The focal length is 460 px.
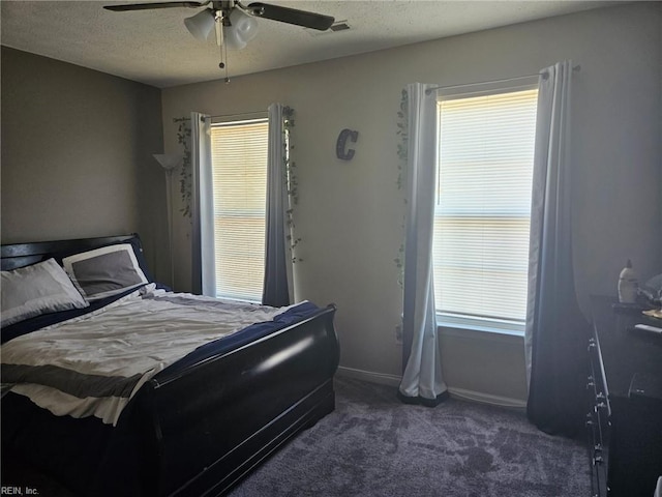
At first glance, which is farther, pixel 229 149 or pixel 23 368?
pixel 229 149

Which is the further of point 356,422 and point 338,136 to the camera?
point 338,136

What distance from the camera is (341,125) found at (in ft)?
11.6

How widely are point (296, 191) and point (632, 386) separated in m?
2.82

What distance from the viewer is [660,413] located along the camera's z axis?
1.25 meters

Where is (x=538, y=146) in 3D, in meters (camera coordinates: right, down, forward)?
(1.25, -0.61, 2.79)

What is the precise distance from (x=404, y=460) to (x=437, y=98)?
2.25 meters

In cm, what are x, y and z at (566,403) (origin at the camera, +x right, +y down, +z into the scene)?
(137, 90, 270)

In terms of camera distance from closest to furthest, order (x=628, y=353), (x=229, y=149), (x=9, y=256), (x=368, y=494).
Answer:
(x=628, y=353)
(x=368, y=494)
(x=9, y=256)
(x=229, y=149)

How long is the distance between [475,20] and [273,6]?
1454mm

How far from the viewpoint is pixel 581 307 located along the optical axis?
2814mm

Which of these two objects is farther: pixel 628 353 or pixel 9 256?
pixel 9 256

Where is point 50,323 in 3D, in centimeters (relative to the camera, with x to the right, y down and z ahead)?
(-170, 45, 280)

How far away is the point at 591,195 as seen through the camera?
2752 mm

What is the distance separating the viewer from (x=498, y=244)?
3082mm

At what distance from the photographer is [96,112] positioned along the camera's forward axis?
3811 millimetres

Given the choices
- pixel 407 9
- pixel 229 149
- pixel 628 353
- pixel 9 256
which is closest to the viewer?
pixel 628 353

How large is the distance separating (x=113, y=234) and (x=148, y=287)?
2.40 feet

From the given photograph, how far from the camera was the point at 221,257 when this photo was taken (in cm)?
422

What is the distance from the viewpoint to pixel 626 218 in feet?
8.79

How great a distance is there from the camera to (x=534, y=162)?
111 inches

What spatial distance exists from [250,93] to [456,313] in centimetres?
245

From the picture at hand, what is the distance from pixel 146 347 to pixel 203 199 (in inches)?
78.9
